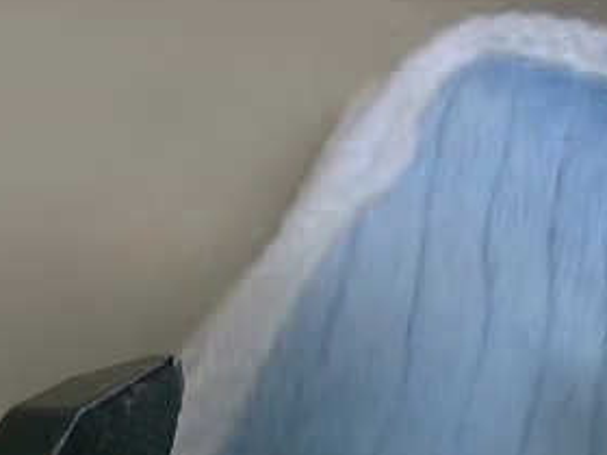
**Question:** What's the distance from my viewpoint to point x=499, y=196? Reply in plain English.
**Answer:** From where the picture was taken, point x=499, y=196 is about 15.9 centimetres away.

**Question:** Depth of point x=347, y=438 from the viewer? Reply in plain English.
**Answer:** The range from the camera to point x=347, y=438 is 12.4 centimetres.

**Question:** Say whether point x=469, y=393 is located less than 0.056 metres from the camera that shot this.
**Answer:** no

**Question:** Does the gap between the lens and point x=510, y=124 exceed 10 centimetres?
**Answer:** yes

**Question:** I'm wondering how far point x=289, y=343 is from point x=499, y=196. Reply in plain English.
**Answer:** A string stretched from point x=499, y=196 to point x=289, y=343 would measure 5.2 centimetres.

